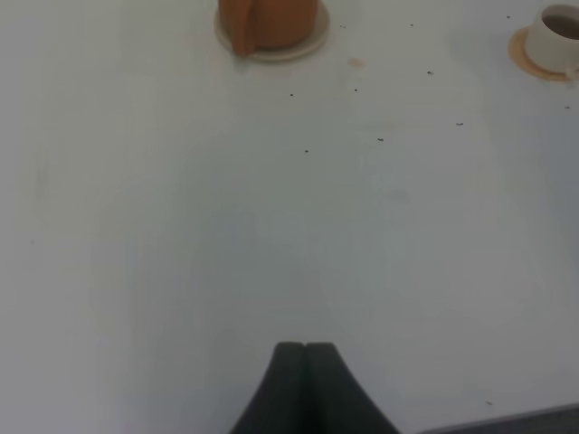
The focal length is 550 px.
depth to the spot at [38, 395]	13.4 inches
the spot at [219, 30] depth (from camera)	19.8 inches
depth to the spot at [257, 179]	16.5 inches
